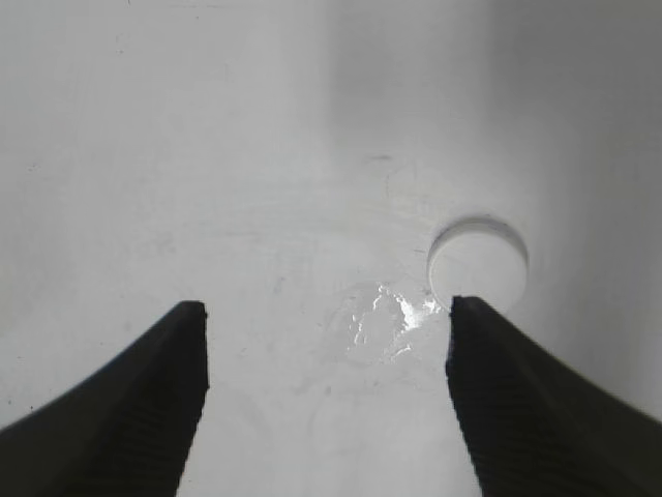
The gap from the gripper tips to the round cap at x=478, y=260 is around 4.3 in.
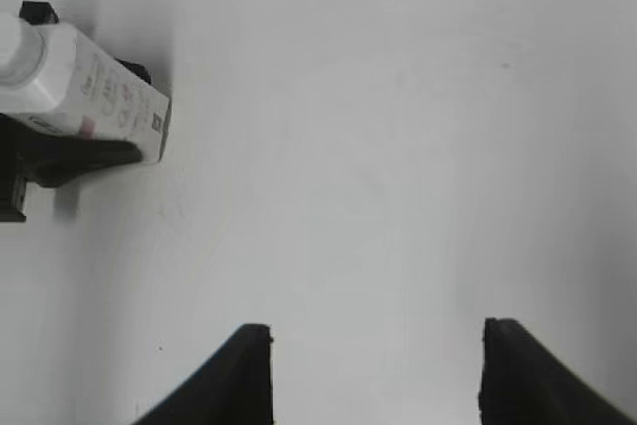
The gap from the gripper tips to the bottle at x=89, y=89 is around 12.3 in.
